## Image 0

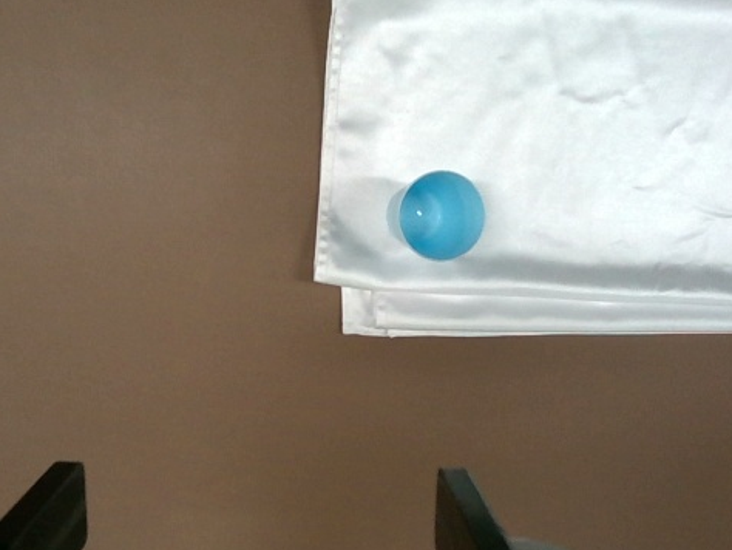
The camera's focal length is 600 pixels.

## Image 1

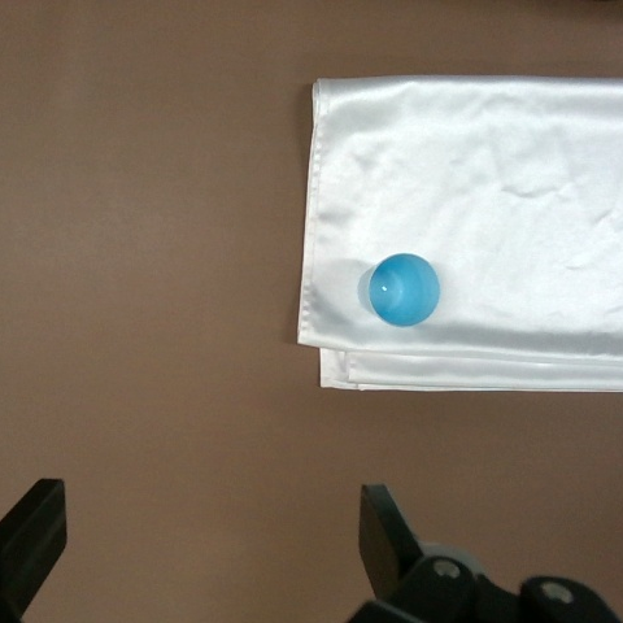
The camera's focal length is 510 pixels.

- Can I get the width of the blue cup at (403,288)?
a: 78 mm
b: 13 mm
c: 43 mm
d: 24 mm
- a
